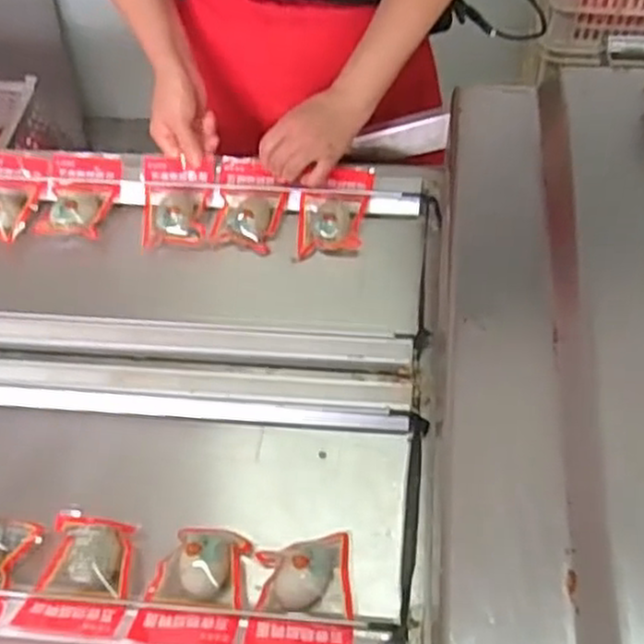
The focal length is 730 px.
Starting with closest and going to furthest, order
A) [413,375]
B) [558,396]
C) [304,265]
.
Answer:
[558,396]
[413,375]
[304,265]

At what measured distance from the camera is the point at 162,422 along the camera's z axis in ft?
2.810

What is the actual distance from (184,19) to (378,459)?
656 mm

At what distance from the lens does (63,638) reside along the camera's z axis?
65.0 centimetres

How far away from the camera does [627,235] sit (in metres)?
0.701

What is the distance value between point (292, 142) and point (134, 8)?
0.281 metres

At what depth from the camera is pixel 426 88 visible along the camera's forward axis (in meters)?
1.196

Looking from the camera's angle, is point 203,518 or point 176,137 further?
point 176,137

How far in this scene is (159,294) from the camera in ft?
3.268

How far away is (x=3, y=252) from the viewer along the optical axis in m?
0.992

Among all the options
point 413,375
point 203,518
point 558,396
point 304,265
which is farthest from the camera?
point 304,265

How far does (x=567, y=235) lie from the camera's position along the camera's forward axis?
0.720m

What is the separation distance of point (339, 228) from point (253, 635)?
0.487 meters

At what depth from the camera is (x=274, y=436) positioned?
792mm

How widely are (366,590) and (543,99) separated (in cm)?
59.0

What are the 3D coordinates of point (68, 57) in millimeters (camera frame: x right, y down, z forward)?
(-766, -799, 2268)

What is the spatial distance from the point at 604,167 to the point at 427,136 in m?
0.291

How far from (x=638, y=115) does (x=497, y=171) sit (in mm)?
190

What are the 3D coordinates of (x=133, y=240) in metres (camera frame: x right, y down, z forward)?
(-0.254, -0.110, 1.001)

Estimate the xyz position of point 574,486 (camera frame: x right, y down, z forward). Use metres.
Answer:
(0.202, 0.132, 0.578)

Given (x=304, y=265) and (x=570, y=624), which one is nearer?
(x=570, y=624)

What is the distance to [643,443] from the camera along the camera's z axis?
0.577m

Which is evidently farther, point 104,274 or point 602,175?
point 104,274
